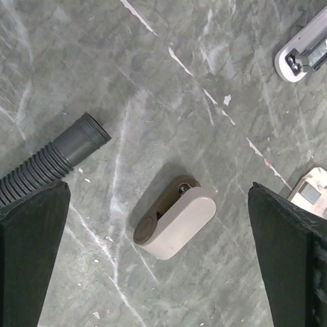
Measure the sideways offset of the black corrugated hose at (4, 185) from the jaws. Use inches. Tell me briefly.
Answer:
From here, 3.9 inches to the left.
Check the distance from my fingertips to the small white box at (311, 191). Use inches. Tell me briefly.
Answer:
Around 8.0 inches, I'd say.
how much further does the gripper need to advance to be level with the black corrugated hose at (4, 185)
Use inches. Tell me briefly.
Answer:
Approx. 1.1 inches.
